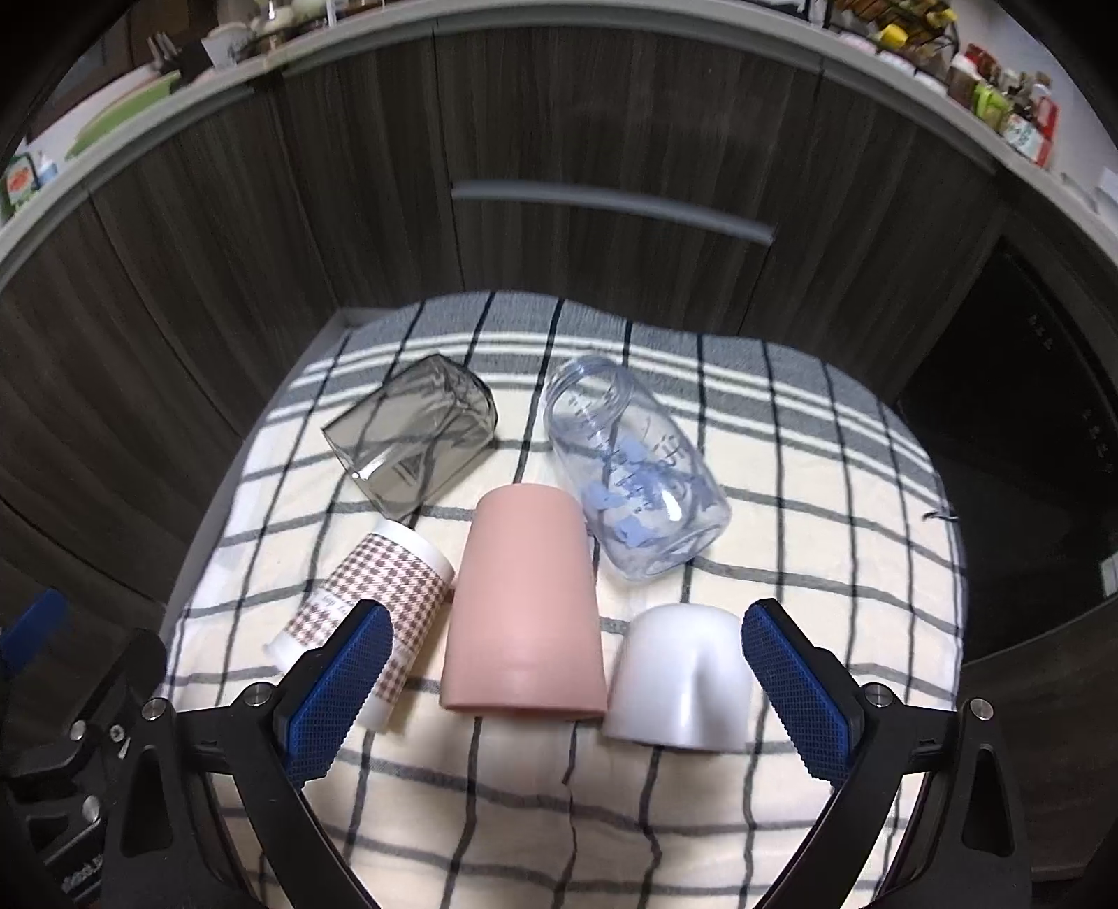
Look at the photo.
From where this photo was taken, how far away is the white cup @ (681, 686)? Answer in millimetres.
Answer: 156 millimetres
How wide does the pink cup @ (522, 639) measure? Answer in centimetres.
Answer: 6.4 centimetres
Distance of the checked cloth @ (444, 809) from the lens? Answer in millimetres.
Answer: 170 millimetres
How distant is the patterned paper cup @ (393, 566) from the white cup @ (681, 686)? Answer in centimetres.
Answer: 13.8 centimetres
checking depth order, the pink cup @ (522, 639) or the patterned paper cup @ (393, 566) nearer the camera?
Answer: The pink cup
